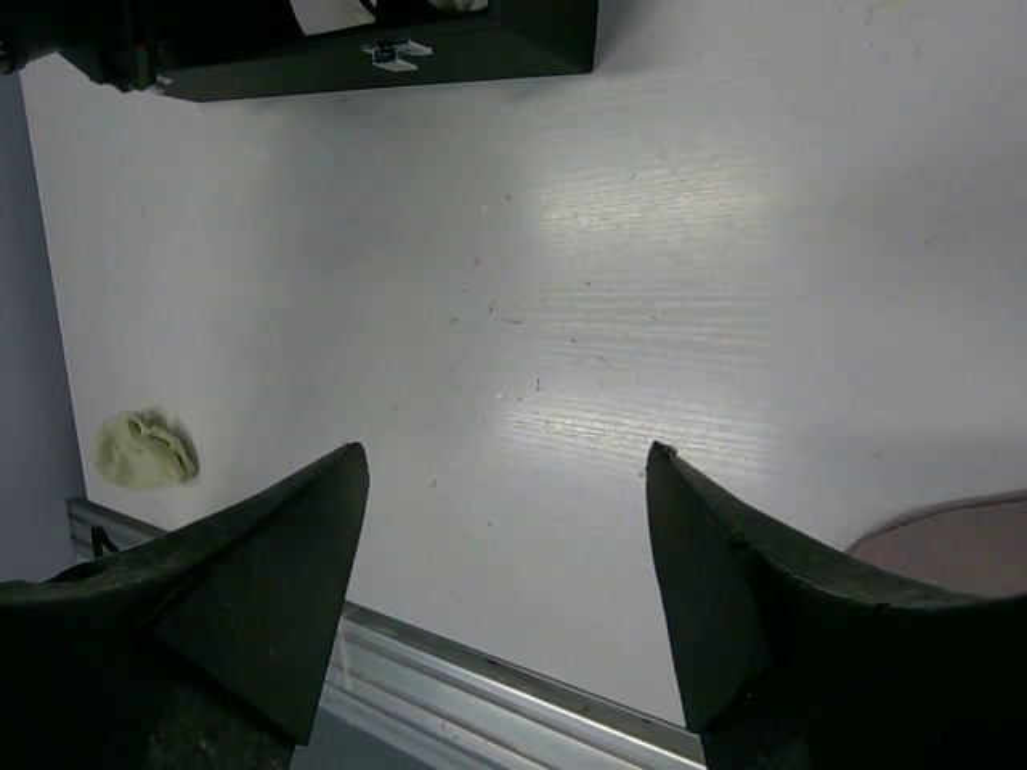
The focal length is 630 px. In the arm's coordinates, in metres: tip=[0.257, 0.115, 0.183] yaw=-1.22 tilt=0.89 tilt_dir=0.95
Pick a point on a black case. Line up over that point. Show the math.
Black case: pixel (519, 39)
Going straight down, the gripper lands at: (738, 367)
Error right in the image ~ -0.077 m
Error up in the image ~ 0.139 m
Image right, in the arm's axes = (cos(yaw), sin(yaw)) = (cos(-1.22), sin(-1.22)) = (0.344, -0.939)
Image up, in the arm's axes = (-sin(yaw), cos(yaw)) = (0.939, 0.344)
Move = error right * image right + error up * image up = -0.077 * (0.344, -0.939) + 0.139 * (0.939, 0.344) = (0.104, 0.120) m
New position = tip + move = (0.257, 0.115) + (0.104, 0.120) = (0.361, 0.235) m
Distance to move = sqrt(0.104**2 + 0.120**2) = 0.159 m
Lined up before the move (within 0.02 m)? 0.159 >= 0.02, so no
